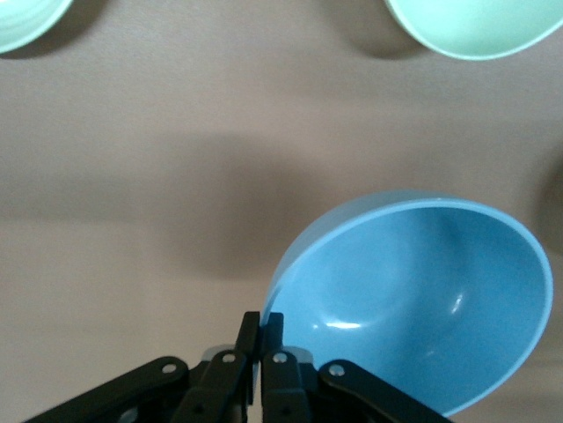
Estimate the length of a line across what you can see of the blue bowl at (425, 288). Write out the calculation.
Physical size ≈ 12.3 cm
Opposite edges: (291, 245), (539, 338)
Apparent size = sqrt((539 - 291)^2 + (338 - 245)^2) = 265 px
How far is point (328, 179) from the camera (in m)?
0.288
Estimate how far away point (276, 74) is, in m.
0.251
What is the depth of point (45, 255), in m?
0.307
